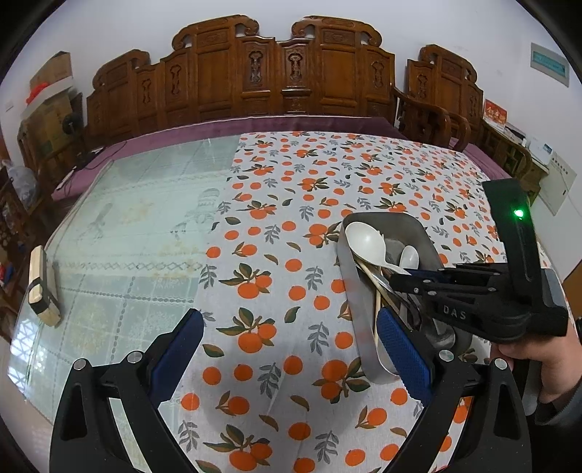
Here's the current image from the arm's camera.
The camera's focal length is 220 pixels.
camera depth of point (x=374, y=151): 54.2 cm
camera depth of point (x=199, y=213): 37.4 cm
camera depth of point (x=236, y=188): 41.5 cm
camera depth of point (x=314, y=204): 38.4 cm
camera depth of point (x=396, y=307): 23.7 cm
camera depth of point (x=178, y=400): 17.7 cm
